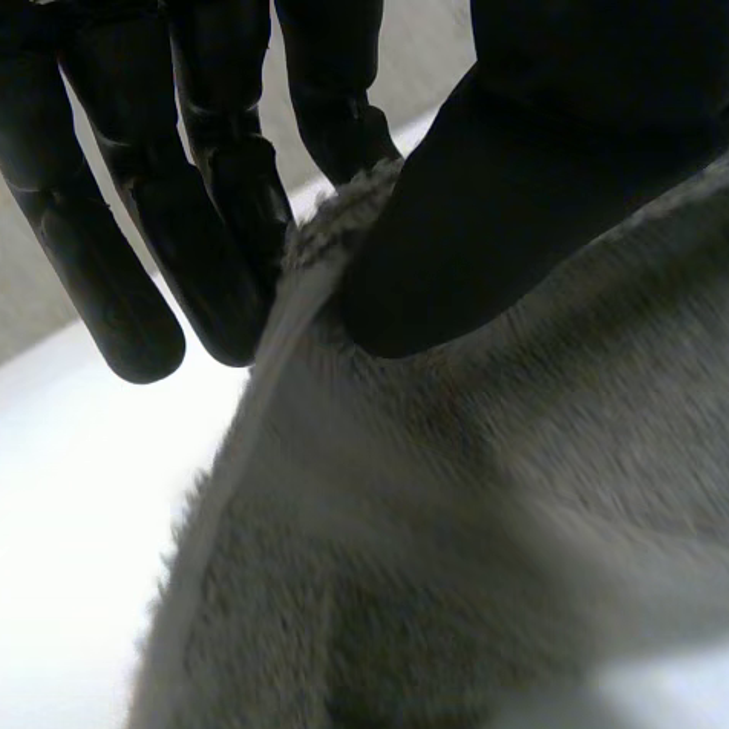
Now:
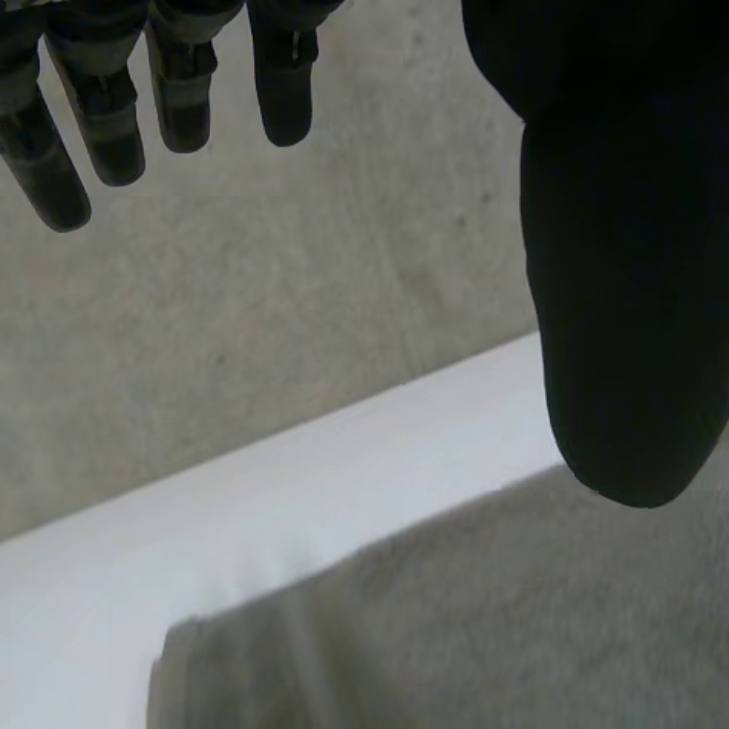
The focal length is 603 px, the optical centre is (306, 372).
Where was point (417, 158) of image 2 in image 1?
out of view
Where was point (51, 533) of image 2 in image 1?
out of view
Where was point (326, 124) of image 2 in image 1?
out of view
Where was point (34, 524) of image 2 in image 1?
out of view
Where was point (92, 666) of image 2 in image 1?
[38, 479]
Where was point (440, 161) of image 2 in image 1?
out of view
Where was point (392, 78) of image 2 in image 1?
out of view
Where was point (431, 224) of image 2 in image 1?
out of view
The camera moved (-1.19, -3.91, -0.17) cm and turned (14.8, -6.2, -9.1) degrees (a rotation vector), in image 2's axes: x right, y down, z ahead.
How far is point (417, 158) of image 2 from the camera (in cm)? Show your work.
Same point in image 1: out of view, so can't triangulate
Depth by eye ≈ 65.3 cm
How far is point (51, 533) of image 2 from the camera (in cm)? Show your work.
Same point in image 1: out of view, so can't triangulate
Depth by eye ≈ 60.6 cm
